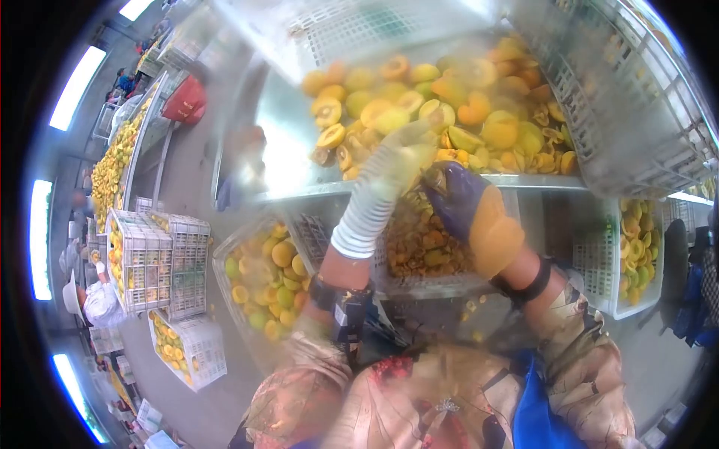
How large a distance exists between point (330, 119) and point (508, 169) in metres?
0.323

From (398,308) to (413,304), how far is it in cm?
5.3

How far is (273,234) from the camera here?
0.614 meters

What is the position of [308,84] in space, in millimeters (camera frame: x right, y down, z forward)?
(-153, -308, 391)

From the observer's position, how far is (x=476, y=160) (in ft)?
0.997

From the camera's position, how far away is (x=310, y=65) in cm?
42.8

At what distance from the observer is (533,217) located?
0.730 meters

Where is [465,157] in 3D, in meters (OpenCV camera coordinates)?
(0.122, -0.110, 0.308)

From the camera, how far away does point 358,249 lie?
0.817 feet

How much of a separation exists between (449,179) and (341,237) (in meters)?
0.136

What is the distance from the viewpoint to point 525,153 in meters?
0.307

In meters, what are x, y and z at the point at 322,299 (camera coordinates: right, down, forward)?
(-0.071, 0.081, 0.262)

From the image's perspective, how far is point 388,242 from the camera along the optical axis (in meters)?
0.721

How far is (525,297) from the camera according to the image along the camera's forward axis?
0.243m

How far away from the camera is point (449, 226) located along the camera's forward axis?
25.9 cm
